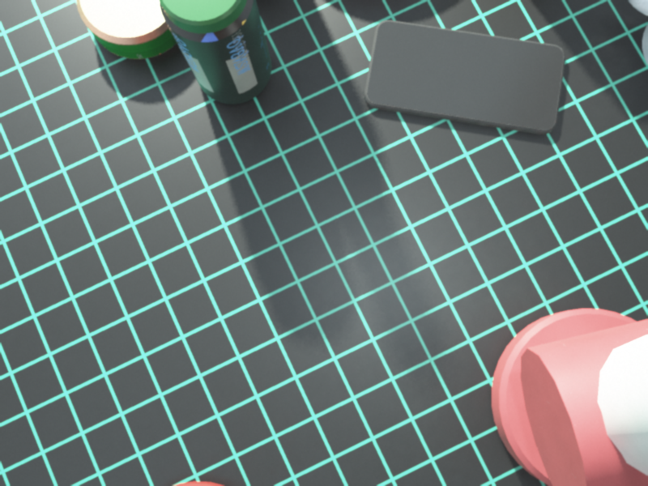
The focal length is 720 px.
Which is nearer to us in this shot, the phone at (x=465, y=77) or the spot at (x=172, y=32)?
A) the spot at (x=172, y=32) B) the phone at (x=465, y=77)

A

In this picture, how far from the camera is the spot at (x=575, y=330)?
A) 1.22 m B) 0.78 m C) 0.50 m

C

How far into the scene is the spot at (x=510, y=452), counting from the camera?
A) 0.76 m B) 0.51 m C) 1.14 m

B

